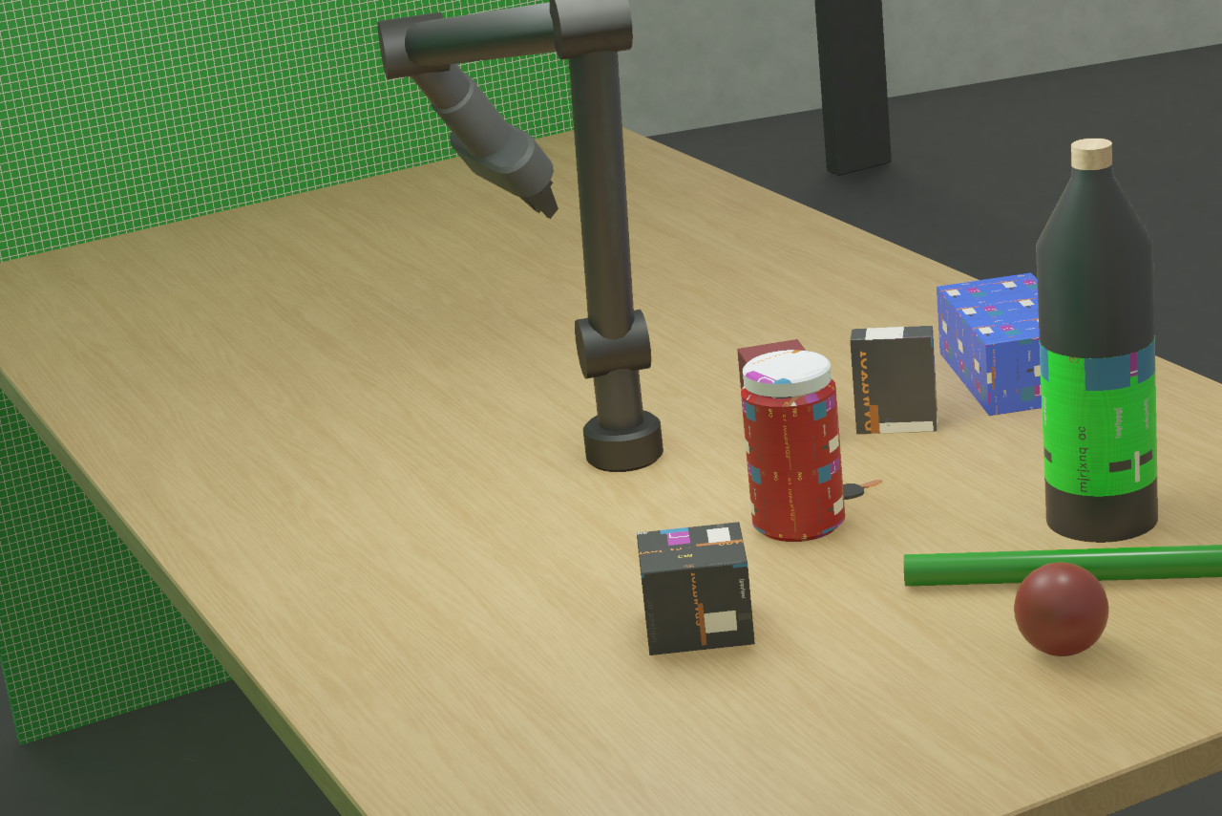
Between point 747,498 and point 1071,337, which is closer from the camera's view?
point 1071,337

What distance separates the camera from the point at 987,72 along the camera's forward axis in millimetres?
5604

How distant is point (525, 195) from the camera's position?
7.447 feet

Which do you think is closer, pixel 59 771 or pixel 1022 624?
pixel 1022 624

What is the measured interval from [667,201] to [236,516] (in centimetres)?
90.4

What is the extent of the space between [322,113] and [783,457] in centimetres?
128.4

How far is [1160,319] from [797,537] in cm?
229.6

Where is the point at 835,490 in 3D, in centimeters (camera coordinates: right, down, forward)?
(18.1, 6.7, 192.2)

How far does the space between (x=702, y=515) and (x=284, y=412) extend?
515mm

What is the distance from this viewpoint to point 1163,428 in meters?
2.06

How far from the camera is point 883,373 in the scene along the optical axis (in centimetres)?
209.4

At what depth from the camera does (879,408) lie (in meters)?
2.11

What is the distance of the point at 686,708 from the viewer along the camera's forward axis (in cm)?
169.4

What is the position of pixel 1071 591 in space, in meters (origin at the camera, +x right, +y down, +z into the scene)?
(0.323, 0.129, 1.674)

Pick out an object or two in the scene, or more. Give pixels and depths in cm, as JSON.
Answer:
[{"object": "box", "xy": [695, 589], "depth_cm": 175.4}, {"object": "ball", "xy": [1061, 609], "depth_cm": 167.1}]

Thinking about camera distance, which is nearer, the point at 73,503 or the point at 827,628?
the point at 827,628

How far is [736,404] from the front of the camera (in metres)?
2.21

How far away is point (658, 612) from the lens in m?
1.76
